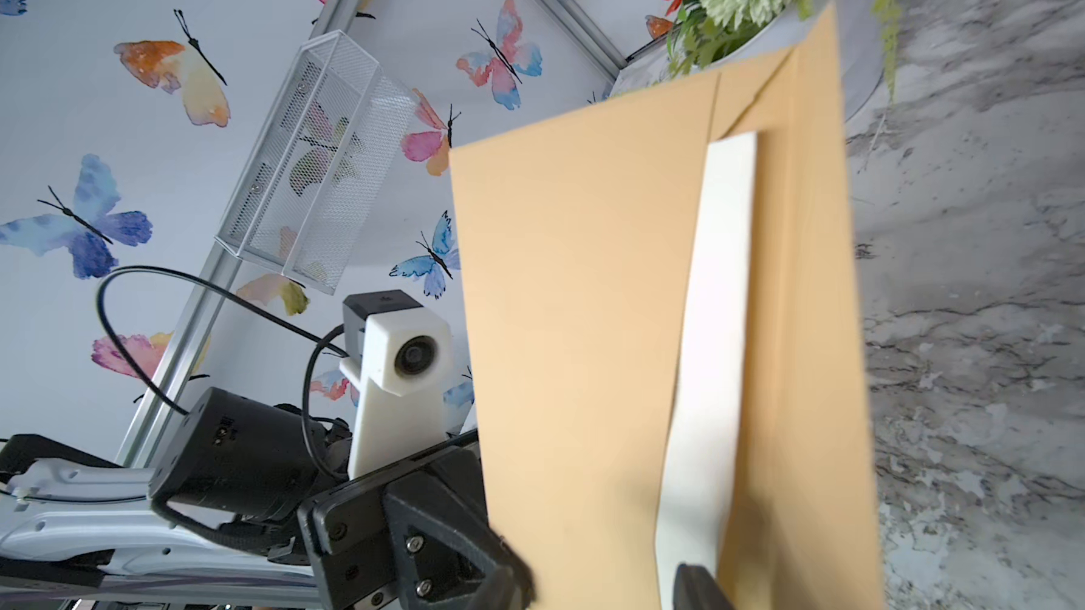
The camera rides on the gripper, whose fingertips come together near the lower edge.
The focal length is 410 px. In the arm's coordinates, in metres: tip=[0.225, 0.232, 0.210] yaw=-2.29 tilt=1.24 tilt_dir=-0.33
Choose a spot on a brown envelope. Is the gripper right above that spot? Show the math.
Brown envelope: pixel (577, 193)
Where the gripper would land: (652, 603)
Offset right in the picture ~ 0.031 m (measured in the arm's xy plane; from this camera angle, the point appears left of the landing spot)
Offset up in the picture ~ 0.077 m
Picture right, in the arm's axes = (cos(yaw), sin(yaw)) = (cos(-2.29), sin(-2.29)) = (-0.659, -0.752)
Picture up, in the arm's axes = (-sin(yaw), cos(yaw)) = (0.752, -0.659)
Move = offset right * picture right + offset up * picture up = 0.031 * (-0.659, -0.752) + 0.077 * (0.752, -0.659) = (0.037, -0.074) m
Goal = tip + move = (0.225, 0.232) + (0.037, -0.074) = (0.262, 0.158) m
Distance to move = sqrt(0.037**2 + (-0.074)**2) = 0.083 m
Lined up (within 0.02 m)? 0.083 >= 0.02, so no
